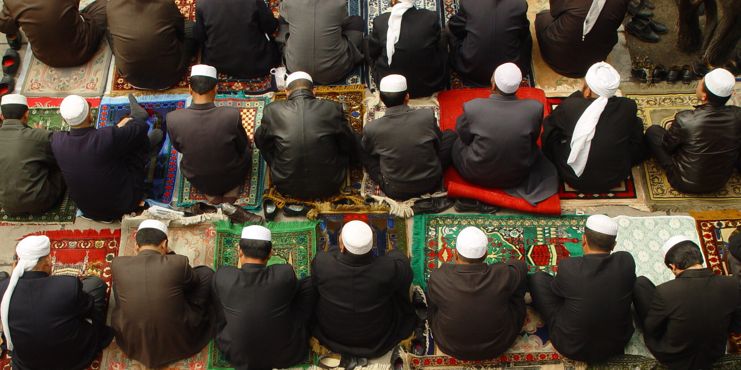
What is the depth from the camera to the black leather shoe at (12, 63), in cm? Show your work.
Edges: (10, 48), (10, 74)
Actual span parallel to the image plane ≈ 22.7 cm
Span in pixels = 74 - 48 = 26 px
Focal length ≈ 590 px
Depth = focal length · actual span / span in pixels = 590 · 22.7 / 26 = 515.1 cm
